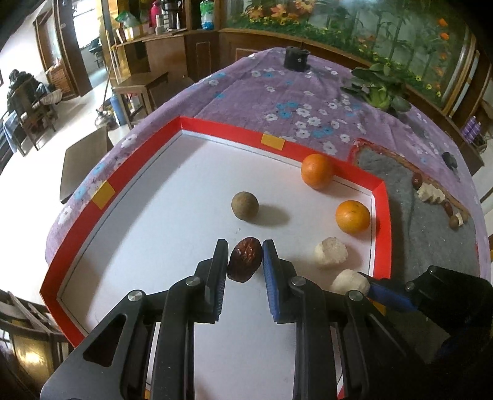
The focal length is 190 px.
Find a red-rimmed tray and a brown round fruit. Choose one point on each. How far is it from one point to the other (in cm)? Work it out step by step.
Red-rimmed tray: pixel (382, 215), depth ~ 15.2 cm
Brown round fruit: pixel (245, 205), depth ~ 15.0 cm
Offset in the image plane ~ 13.7 cm
Depth offset = 15.2 - 15.0 = 0.2 cm
Straight-line distance = sqrt(offset in the image plane**2 + depth offset**2) = sqrt(13.7**2 + 0.2**2) = 13.7 cm
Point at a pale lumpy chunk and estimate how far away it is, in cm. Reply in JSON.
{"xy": [330, 255], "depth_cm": 13.0}
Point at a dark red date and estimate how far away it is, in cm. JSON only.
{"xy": [245, 259], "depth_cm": 11.2}
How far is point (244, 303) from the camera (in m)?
0.12
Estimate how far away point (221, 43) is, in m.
1.03
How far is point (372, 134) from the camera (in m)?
0.27
